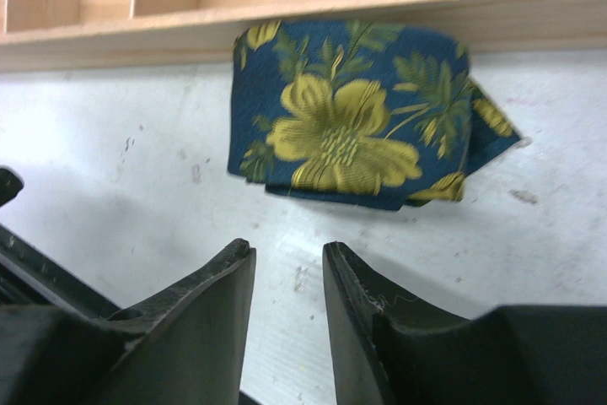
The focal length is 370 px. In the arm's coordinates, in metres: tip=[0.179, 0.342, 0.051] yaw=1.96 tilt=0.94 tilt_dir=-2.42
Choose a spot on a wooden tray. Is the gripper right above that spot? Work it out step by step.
Wooden tray: at (3, 35)
Where the gripper would land: (326, 236)
Error right in the picture ≈ -0.192 m
Error up in the picture ≈ 0.121 m
Picture right, in the arm's axes = (cos(yaw), sin(yaw)) = (cos(1.96), sin(1.96)) = (-0.379, 0.925)
Picture up, in the arm's axes = (-sin(yaw), cos(yaw)) = (-0.925, -0.379)
Move = error right × picture right + error up × picture up = -0.192 × (-0.379, 0.925) + 0.121 × (-0.925, -0.379) = (-0.039, -0.223) m
Target = tip + move = (0.179, 0.342) + (-0.039, -0.223) = (0.140, 0.119) m
Distance to move = √((-0.039)² + (-0.223)²) = 0.226 m
Lined up (within 0.02 m)? 0.226 ≥ 0.02, so no
